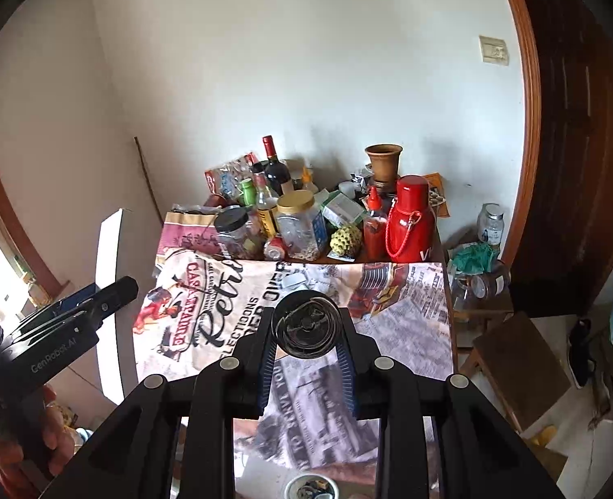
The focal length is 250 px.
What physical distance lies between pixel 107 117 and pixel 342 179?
1054 millimetres

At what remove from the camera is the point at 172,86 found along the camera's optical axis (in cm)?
69.2

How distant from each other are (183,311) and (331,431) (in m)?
0.451

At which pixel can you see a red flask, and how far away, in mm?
(412,220), 425 mm

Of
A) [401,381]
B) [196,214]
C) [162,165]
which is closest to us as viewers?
[401,381]

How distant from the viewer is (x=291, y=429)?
1.009 feet

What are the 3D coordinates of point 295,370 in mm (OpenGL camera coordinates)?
(-17, -205, -390)

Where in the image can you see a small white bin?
(311, 494)

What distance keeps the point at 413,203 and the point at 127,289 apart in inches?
17.32

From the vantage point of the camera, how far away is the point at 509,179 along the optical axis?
0.597 m

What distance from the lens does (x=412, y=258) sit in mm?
473

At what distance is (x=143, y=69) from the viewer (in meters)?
0.649

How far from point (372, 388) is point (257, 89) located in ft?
2.711

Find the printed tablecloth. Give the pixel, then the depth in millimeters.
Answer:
(402,323), 419 millimeters

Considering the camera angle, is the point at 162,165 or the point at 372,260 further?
the point at 162,165

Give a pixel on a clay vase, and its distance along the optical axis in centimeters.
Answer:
[382,162], 49.6 centimeters

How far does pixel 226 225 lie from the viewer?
0.562 m

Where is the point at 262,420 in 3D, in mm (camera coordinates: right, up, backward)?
(-69, -270, -325)

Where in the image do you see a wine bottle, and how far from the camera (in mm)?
(275, 164), 644 mm

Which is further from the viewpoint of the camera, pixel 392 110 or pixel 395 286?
pixel 392 110

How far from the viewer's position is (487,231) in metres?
0.658

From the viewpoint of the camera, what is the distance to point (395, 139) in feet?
2.179

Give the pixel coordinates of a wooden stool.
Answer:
[522,368]
